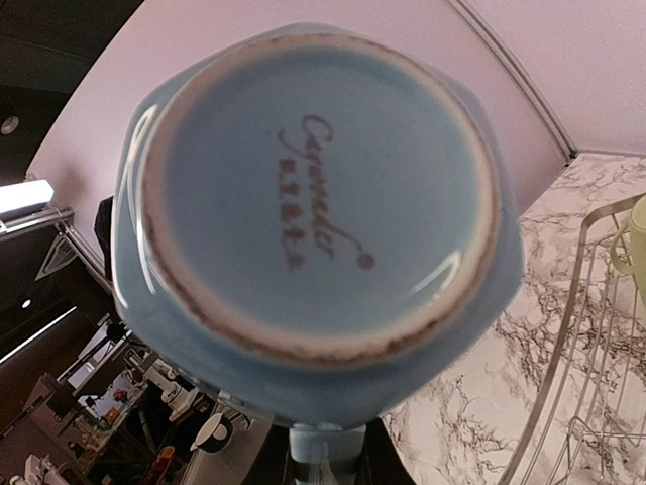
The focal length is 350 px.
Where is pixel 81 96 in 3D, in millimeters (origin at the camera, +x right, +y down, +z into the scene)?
(-572, -351, 671)

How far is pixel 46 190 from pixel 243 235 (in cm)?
85.5

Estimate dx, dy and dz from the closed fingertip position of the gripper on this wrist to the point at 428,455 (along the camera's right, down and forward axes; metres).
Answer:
(0.140, 0.214, 0.265)

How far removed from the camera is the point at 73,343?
149.12 inches

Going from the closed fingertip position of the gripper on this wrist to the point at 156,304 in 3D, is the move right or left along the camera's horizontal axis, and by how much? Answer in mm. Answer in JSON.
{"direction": "left", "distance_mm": 26}

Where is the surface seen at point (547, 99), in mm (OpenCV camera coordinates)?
(506, -305, 597)

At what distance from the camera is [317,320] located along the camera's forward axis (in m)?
0.052

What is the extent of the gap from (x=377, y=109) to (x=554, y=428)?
1.212 feet

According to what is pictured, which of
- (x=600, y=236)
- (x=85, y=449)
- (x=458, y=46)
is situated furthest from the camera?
(x=85, y=449)

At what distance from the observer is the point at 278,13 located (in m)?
0.619

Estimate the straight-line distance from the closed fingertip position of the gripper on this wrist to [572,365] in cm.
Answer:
36.0

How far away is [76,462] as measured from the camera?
227.0 cm

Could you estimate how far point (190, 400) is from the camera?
1273 mm

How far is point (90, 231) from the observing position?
29.59 inches

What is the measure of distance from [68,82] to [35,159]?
7.356ft

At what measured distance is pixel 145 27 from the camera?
0.629 meters

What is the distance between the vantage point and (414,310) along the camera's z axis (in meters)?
0.053

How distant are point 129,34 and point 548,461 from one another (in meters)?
1.029

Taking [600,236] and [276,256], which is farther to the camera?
[600,236]

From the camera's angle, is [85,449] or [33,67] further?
[85,449]

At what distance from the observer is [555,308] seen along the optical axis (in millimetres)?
378

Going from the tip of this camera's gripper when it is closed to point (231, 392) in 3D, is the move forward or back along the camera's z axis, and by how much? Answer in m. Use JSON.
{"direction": "back", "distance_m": 0.042}

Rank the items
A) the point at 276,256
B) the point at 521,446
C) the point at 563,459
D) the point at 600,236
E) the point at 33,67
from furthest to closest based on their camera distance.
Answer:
the point at 33,67, the point at 600,236, the point at 521,446, the point at 563,459, the point at 276,256

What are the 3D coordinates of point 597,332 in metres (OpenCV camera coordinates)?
(0.321, 0.105, 0.295)

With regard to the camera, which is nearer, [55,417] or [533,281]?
[533,281]

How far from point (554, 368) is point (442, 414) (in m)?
0.160

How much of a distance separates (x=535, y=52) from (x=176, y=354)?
754mm
